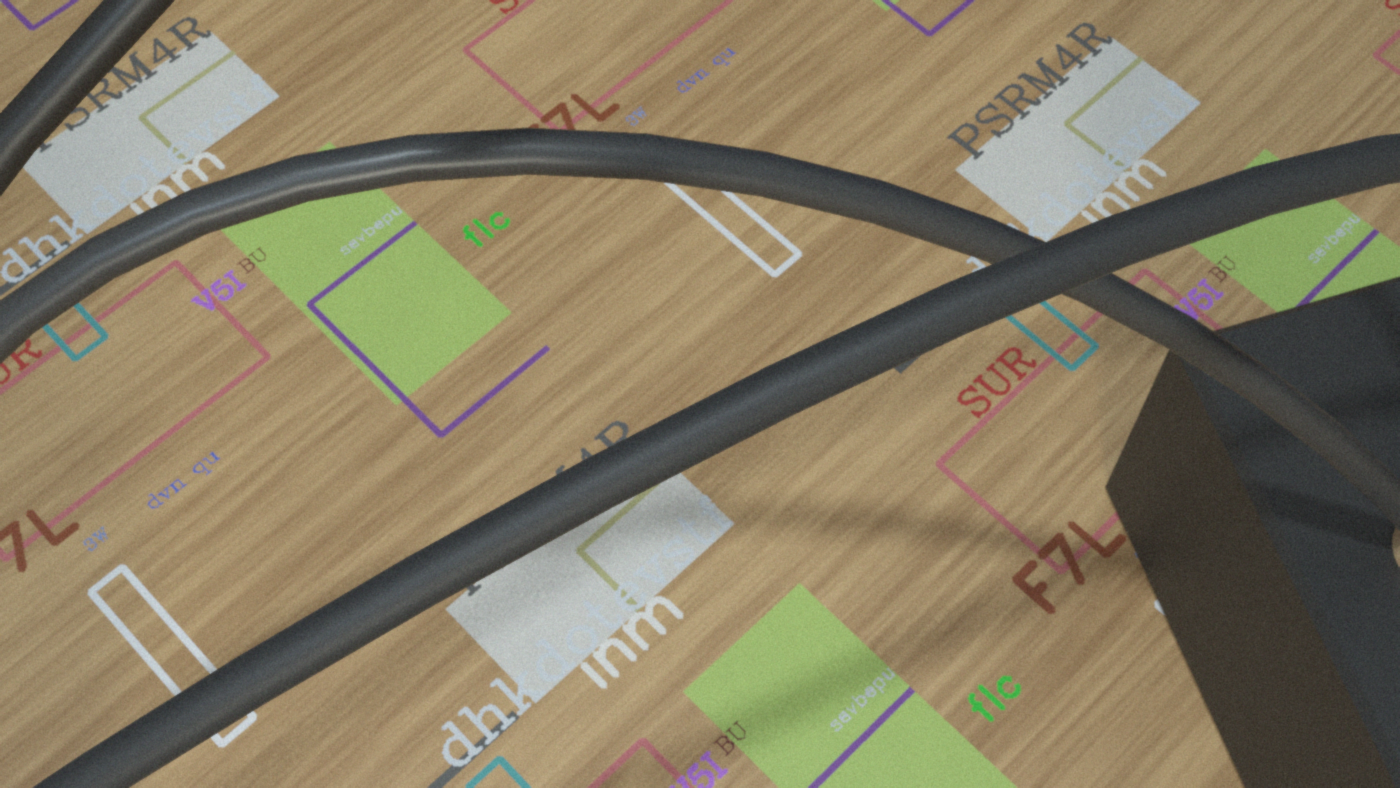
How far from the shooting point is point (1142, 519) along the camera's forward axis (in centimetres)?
41.3

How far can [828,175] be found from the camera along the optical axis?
246mm

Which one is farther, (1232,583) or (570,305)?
(570,305)

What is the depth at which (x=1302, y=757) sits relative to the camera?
36.2cm

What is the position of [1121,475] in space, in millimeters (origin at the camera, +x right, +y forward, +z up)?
(100, 419, -19)

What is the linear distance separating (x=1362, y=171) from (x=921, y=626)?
0.703 ft

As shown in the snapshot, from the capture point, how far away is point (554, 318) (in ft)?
1.50

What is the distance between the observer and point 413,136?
0.770 ft

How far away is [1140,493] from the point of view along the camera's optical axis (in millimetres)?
410

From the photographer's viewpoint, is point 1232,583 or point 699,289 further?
point 699,289

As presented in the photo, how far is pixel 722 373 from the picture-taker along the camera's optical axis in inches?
17.71

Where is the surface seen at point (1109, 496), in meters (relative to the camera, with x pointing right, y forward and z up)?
(0.100, 0.433, -0.025)

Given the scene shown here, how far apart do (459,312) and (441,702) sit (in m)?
0.10

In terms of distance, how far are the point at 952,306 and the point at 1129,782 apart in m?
0.23

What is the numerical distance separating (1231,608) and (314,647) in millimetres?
233

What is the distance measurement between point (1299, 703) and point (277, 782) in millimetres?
223

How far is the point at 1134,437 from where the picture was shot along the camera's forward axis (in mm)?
404

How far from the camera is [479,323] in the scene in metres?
0.46

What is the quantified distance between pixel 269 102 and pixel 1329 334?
28.7 centimetres

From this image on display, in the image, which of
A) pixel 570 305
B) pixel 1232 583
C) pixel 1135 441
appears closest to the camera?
pixel 1232 583

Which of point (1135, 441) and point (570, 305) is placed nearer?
point (1135, 441)

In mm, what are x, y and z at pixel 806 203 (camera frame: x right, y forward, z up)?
(15, 247, 27)

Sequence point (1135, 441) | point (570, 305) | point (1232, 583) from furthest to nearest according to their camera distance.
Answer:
point (570, 305) > point (1135, 441) > point (1232, 583)
